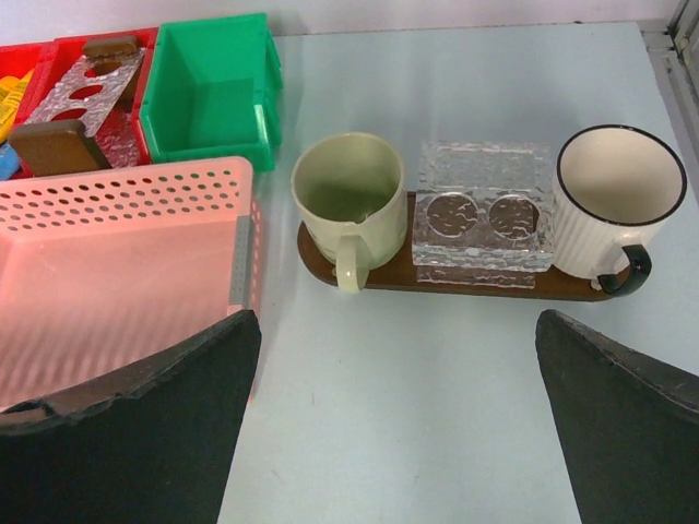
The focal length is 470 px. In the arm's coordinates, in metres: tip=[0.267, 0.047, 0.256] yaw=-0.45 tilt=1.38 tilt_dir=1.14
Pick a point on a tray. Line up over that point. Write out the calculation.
Tray: at (391, 277)
Spot straight below the gripper: (430, 435)
Error right in the picture ≈ -0.028 m
Error up in the picture ≈ 0.127 m
Picture right, in the arm's axes = (cos(yaw), sin(yaw)) = (cos(-0.45), sin(-0.45)) = (0.900, -0.435)
Picture up, in the arm's axes = (-sin(yaw), cos(yaw)) = (0.435, 0.900)
Move = error right × picture right + error up × picture up = -0.028 × (0.900, -0.435) + 0.127 × (0.435, 0.900) = (0.030, 0.126) m
Goal = tip + move = (0.267, 0.047) + (0.030, 0.126) = (0.297, 0.173) m
Distance to move = √(0.030² + 0.126²) = 0.130 m
Already lined up (within 0.02 m)? 0.130 ≥ 0.02, so no
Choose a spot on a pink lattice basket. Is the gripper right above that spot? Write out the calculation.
Pink lattice basket: at (95, 262)
Spot straight below the gripper: (430, 435)
Error right in the picture ≈ -0.330 m
Error up in the picture ≈ 0.167 m
Picture right, in the arm's axes = (cos(yaw), sin(yaw)) = (cos(-0.45), sin(-0.45)) = (0.900, -0.435)
Picture up, in the arm's axes = (-sin(yaw), cos(yaw)) = (0.435, 0.900)
Move = error right × picture right + error up × picture up = -0.330 × (0.900, -0.435) + 0.167 × (0.435, 0.900) = (-0.224, 0.294) m
Goal = tip + move = (0.267, 0.047) + (-0.224, 0.294) = (0.043, 0.341) m
Distance to move = √((-0.224)² + 0.294²) = 0.370 m
Lined up (within 0.02 m)? 0.370 ≥ 0.02, so no
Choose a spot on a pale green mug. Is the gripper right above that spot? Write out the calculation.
Pale green mug: at (346, 179)
Spot straight below the gripper: (430, 435)
Error right in the picture ≈ -0.061 m
Error up in the picture ≈ 0.198 m
Picture right, in the arm's axes = (cos(yaw), sin(yaw)) = (cos(-0.45), sin(-0.45)) = (0.900, -0.435)
Picture up, in the arm's axes = (-sin(yaw), cos(yaw)) = (0.435, 0.900)
Move = error right × picture right + error up × picture up = -0.061 × (0.900, -0.435) + 0.198 × (0.435, 0.900) = (0.031, 0.205) m
Goal = tip + move = (0.267, 0.047) + (0.031, 0.205) = (0.298, 0.252) m
Distance to move = √(0.031² + 0.205²) = 0.207 m
Lined up (within 0.02 m)? 0.207 ≥ 0.02, so no
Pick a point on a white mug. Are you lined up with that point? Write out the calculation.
White mug: at (619, 180)
Spot straight below the gripper: (430, 435)
Error right in the picture ≈ 0.158 m
Error up in the picture ≈ 0.175 m
Picture right, in the arm's axes = (cos(yaw), sin(yaw)) = (cos(-0.45), sin(-0.45)) = (0.900, -0.435)
Picture up, in the arm's axes = (-sin(yaw), cos(yaw)) = (0.435, 0.900)
Move = error right × picture right + error up × picture up = 0.158 × (0.900, -0.435) + 0.175 × (0.435, 0.900) = (0.218, 0.089) m
Goal = tip + move = (0.267, 0.047) + (0.218, 0.089) = (0.485, 0.136) m
Distance to move = √(0.218² + 0.089²) = 0.235 m
Lined up (within 0.02 m)? 0.235 ≥ 0.02, so no
